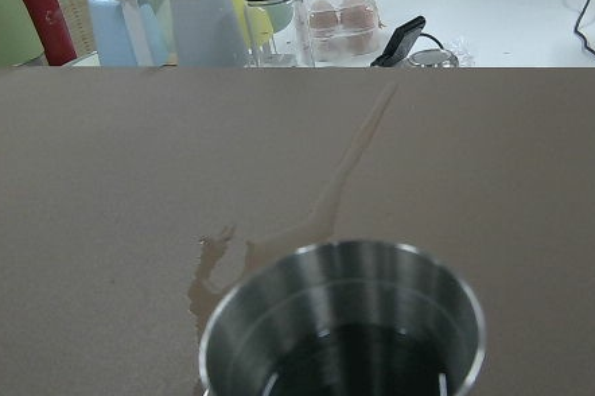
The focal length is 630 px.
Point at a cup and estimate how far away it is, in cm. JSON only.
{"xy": [341, 353], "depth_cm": 12.7}
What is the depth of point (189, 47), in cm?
62.0
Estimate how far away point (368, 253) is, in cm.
12.2
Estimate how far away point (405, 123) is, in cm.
42.1
